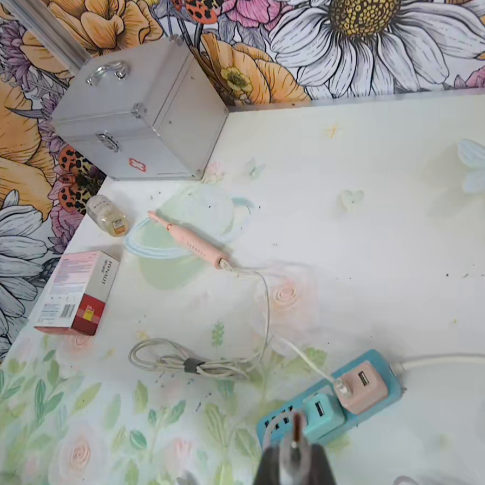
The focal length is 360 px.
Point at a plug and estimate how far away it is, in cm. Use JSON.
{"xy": [364, 393], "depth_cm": 33.0}
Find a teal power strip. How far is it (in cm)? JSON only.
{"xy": [393, 381], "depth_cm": 37.1}
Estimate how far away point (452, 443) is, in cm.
35.2
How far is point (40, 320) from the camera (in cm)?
61.0
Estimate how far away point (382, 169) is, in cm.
52.1
